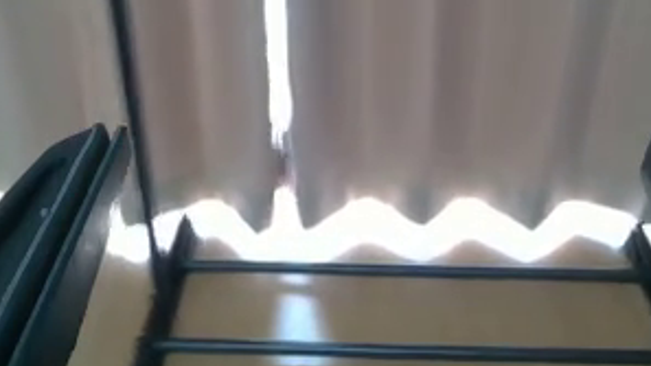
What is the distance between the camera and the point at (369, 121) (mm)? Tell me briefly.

It's roughly 1126 mm from the lens.

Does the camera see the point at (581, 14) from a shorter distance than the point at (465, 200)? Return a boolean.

true

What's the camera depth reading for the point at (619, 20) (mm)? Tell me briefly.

It's about 1015 mm away.

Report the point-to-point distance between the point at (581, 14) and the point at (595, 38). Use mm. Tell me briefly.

Roughly 56 mm in a straight line.

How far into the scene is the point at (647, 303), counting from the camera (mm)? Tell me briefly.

Close to 1070 mm.

